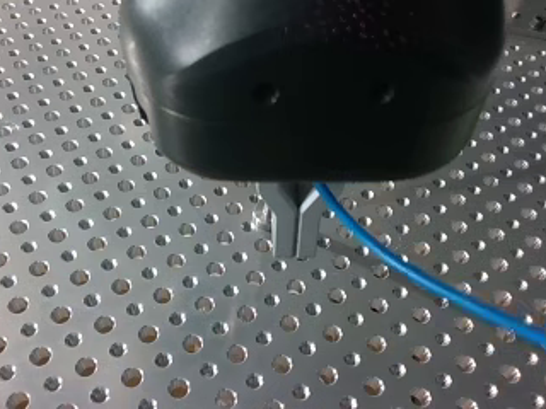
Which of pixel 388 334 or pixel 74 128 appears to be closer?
pixel 388 334

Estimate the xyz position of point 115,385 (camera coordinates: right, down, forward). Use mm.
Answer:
(-65, 75, 211)

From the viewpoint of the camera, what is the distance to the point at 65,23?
36.8 centimetres

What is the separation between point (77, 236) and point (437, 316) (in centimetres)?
18.0

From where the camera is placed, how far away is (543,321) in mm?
253

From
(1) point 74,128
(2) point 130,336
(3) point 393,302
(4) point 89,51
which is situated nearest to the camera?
(2) point 130,336

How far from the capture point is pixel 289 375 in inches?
8.73

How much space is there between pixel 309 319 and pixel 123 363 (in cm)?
8.5

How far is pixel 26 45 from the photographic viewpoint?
0.35 meters

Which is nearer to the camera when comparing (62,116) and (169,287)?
(169,287)

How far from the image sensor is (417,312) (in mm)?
251

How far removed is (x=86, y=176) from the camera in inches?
11.13

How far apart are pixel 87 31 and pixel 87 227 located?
17.0cm

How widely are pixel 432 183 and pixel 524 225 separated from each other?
54mm

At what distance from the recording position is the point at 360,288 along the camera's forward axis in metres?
0.25

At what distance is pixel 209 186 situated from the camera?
11.23 inches

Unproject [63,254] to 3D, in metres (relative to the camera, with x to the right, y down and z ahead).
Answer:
(-0.102, 0.025, 0.249)

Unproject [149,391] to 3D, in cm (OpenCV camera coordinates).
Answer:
(-5.1, 7.7, 21.1)

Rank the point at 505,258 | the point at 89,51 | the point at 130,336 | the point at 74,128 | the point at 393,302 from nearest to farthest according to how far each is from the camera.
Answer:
the point at 130,336 → the point at 393,302 → the point at 505,258 → the point at 74,128 → the point at 89,51

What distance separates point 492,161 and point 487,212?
1.68 inches

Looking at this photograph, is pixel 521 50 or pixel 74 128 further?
pixel 521 50

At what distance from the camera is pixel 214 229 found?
0.876 feet

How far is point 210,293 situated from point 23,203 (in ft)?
0.36
